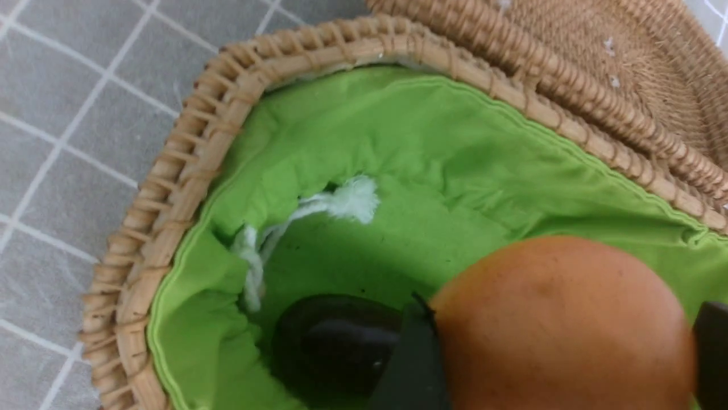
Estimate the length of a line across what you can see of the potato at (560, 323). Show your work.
True size ≈ 5.2 cm
Opposite edges: (437, 323), (689, 323)
Size in the image = 689 − 437 = 252 px
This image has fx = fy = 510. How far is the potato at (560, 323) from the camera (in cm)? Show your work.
Depth = focal length × true size / size in the image = 510 × 5.2 / 252 = 10.5 cm
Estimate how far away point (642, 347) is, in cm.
9.7
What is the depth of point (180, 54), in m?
0.260
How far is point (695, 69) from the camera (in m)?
0.327
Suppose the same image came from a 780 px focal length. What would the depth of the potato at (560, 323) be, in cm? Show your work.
Depth = focal length × true size / size in the image = 780 × 5.2 / 252 = 16.1 cm
